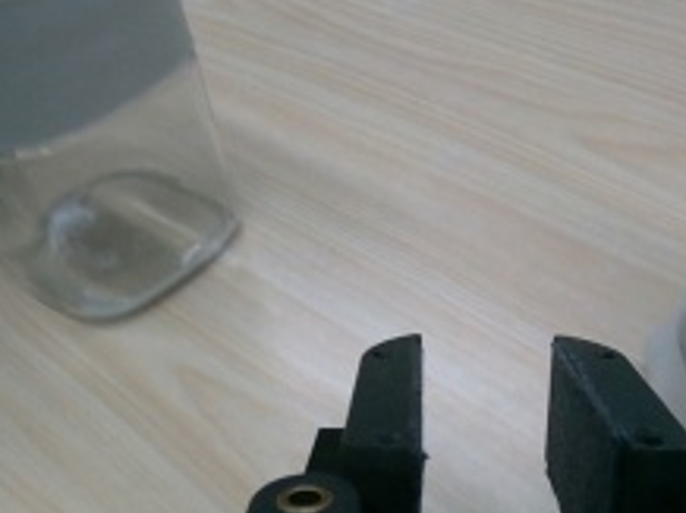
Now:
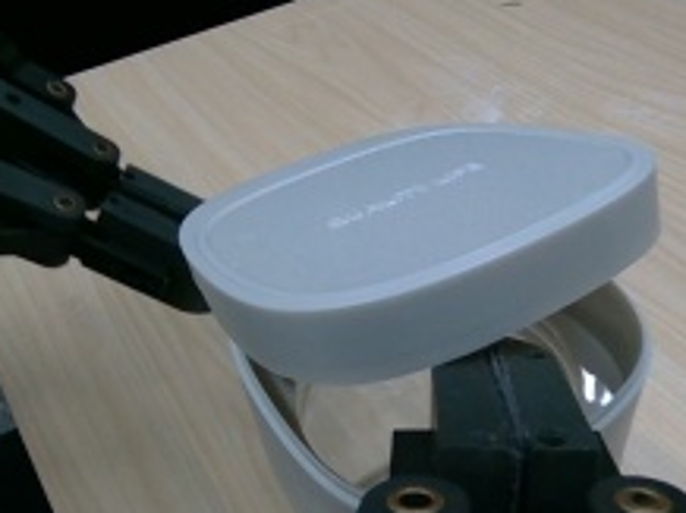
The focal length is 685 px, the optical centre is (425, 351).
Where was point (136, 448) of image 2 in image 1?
out of view
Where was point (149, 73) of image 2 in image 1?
out of view
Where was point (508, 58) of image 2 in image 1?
out of view
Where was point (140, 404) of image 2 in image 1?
out of view
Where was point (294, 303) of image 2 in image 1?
out of view
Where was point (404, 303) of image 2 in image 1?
out of view
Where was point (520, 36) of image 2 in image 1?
out of view
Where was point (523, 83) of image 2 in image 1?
out of view
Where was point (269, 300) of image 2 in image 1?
out of view
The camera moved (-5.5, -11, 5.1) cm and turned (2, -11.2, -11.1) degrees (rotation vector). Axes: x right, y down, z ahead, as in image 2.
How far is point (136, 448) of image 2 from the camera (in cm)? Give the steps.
Same point in image 1: out of view, so can't triangulate
Estimated depth ≈ 24.1 cm
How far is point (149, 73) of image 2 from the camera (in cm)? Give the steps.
Same point in image 1: out of view, so can't triangulate
Estimated depth ≈ 42.4 cm
